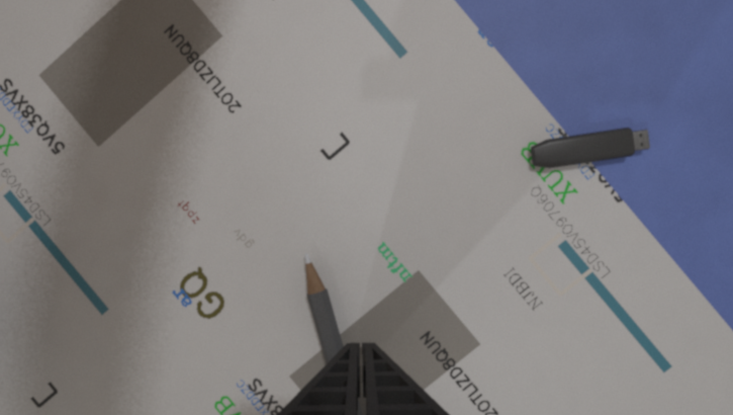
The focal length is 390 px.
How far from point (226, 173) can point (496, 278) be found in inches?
4.87

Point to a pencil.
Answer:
[330, 337]

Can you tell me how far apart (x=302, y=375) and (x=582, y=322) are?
121 millimetres

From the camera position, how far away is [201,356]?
0.169 m

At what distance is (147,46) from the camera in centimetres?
17.0

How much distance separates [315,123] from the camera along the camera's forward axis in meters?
0.168

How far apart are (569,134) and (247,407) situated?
0.180m

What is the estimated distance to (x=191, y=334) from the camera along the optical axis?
6.67 inches

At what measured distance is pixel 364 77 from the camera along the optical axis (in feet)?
0.551

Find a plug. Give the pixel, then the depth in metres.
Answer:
[589, 147], 0.160 metres

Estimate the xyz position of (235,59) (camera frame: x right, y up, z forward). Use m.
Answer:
(-0.057, 0.063, 0.169)

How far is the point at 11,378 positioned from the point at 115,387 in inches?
1.90

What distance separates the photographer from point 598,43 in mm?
166

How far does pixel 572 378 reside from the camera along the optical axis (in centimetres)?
16.6

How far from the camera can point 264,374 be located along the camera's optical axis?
16.9cm

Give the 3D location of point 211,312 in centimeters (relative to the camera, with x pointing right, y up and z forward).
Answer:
(-6.8, -4.6, 16.9)
